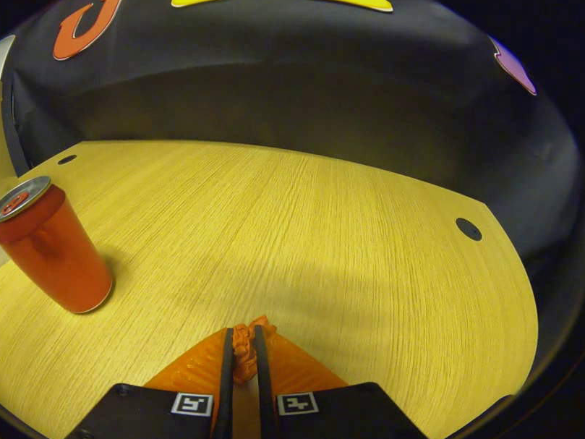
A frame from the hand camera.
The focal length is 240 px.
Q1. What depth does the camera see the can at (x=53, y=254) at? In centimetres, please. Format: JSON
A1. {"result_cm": 8.0}

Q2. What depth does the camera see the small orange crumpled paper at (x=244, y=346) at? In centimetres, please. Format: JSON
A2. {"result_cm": 11.3}

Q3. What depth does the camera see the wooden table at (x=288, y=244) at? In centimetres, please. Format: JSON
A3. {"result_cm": 21.8}

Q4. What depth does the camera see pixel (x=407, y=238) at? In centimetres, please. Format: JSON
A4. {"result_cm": 25.2}

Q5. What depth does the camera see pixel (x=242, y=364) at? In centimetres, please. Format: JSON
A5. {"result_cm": 10.2}

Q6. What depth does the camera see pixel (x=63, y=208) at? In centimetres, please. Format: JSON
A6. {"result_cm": 8.7}

